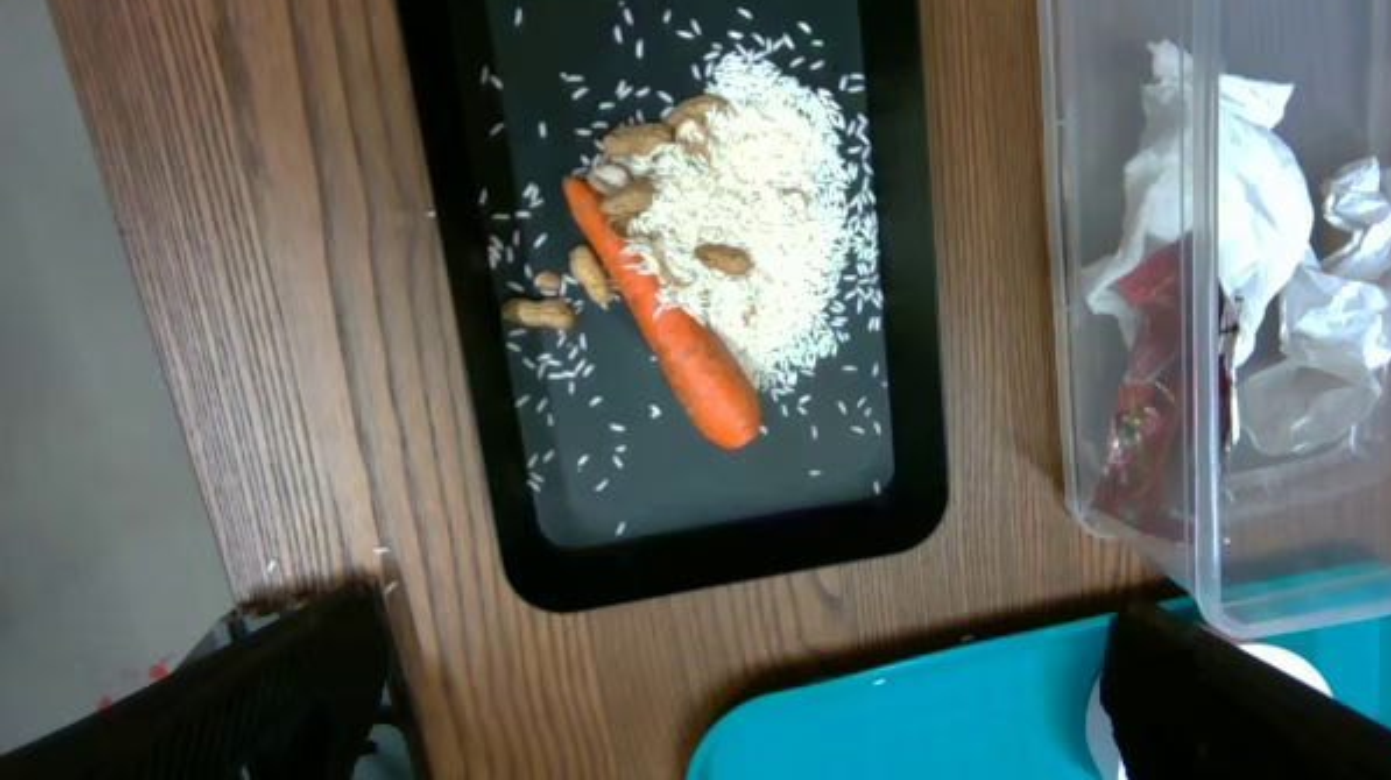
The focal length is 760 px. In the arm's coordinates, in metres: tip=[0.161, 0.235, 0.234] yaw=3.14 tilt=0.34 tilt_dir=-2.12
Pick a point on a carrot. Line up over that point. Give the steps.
Carrot: at (711, 387)
Spot straight below the gripper: (646, 351)
Gap right in the image ≈ 0.025 m
Gap up in the image ≈ -0.012 m
Image right, in the arm's axes = (cos(yaw), sin(yaw)) = (cos(3.14), sin(3.14)) = (-1.000, 0.002)
Image up, in the arm's axes = (-sin(yaw), cos(yaw)) = (-0.002, -1.000)
Move = gap right × image right + gap up × image up = 0.025 × (-1.000, 0.002) + (-0.012) × (-0.002, -1.000) = (-0.025, 0.012) m
New position = tip + move = (0.161, 0.235) + (-0.025, 0.012) = (0.136, 0.247) m
Distance to move = √((-0.025)² + 0.012²) = 0.028 m
Lined up before moving (within 0.02 m)? 0.028 ≥ 0.02, so no
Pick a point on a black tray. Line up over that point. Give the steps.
Black tray: at (707, 515)
Spot straight below the gripper: (646, 351)
Gap right in the image ≈ 0.026 m
Gap up in the image ≈ -0.077 m
Image right, in the arm's axes = (cos(yaw), sin(yaw)) = (cos(3.14), sin(3.14)) = (-1.000, 0.002)
Image up, in the arm's axes = (-sin(yaw), cos(yaw)) = (-0.002, -1.000)
Move = gap right × image right + gap up × image up = 0.026 × (-1.000, 0.002) + (-0.077) × (-0.002, -1.000) = (-0.026, 0.077) m
New position = tip + move = (0.161, 0.235) + (-0.026, 0.077) = (0.135, 0.312) m
Distance to move = √((-0.026)² + 0.077²) = 0.081 m
Lined up before moving (within 0.02 m)? 0.081 ≥ 0.02, so no
